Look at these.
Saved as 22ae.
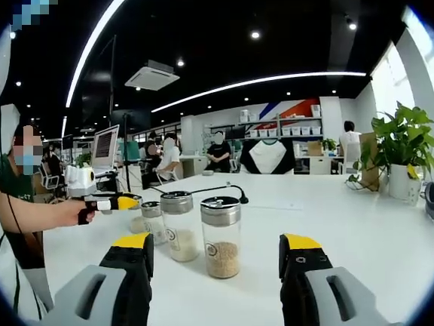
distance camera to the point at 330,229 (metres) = 0.275
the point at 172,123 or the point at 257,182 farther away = point at 172,123
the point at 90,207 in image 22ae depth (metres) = 0.262
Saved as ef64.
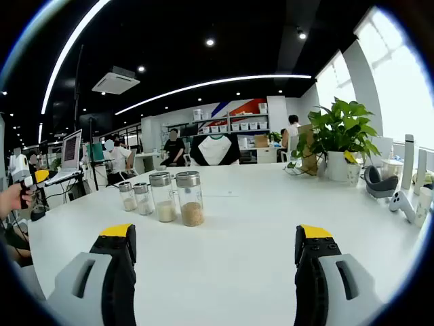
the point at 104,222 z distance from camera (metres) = 0.293
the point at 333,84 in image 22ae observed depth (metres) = 3.410
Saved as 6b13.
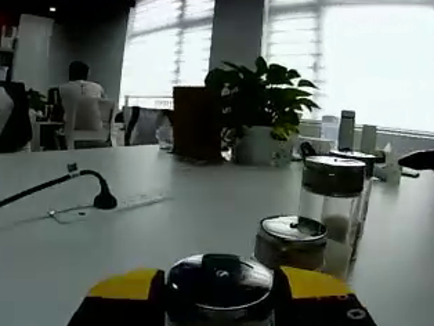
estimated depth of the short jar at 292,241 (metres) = 0.154
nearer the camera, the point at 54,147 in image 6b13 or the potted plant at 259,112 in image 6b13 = potted plant at 259,112 in image 6b13
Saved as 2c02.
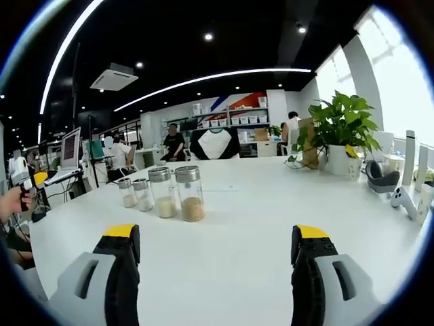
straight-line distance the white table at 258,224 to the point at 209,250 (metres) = 0.117
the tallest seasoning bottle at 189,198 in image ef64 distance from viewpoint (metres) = 0.299
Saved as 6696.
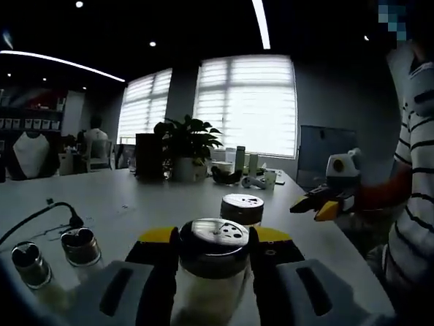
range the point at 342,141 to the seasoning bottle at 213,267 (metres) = 2.286
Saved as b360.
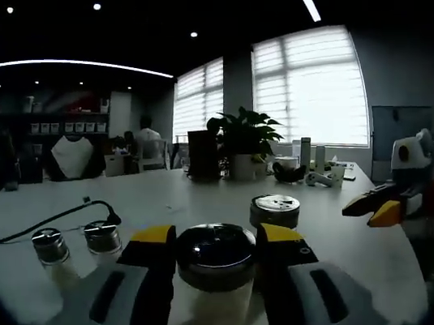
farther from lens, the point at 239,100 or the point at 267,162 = point at 239,100
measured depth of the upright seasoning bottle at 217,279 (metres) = 0.077
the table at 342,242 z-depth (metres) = 0.230
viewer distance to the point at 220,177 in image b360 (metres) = 0.888
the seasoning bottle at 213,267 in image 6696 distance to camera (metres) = 0.080
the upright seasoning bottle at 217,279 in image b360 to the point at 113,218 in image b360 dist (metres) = 0.346
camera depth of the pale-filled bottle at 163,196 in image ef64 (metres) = 0.318
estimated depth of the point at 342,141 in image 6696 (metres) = 1.549
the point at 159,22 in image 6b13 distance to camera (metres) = 3.619
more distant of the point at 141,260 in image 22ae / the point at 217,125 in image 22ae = point at 217,125 in image 22ae
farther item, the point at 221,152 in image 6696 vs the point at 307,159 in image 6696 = point at 221,152 in image 6696
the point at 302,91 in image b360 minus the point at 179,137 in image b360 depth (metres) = -2.049
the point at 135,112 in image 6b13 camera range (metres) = 1.996
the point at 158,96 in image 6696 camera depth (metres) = 3.012
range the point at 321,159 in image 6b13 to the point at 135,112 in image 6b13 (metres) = 1.910
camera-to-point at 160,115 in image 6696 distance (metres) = 2.990
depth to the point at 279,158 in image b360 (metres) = 1.033
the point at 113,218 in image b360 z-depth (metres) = 0.322
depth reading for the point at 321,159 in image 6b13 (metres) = 0.242
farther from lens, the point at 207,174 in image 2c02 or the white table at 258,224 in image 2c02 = point at 207,174 in image 2c02
